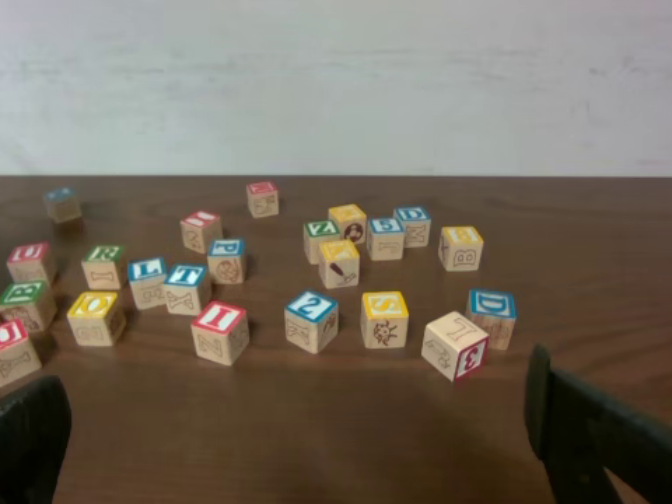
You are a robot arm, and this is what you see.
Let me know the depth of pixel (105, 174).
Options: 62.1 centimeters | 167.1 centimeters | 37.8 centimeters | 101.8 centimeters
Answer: 62.1 centimeters
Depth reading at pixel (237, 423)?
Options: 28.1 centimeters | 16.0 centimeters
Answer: 28.1 centimeters
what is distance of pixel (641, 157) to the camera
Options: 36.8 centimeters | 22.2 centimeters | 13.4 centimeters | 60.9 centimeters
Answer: 60.9 centimeters
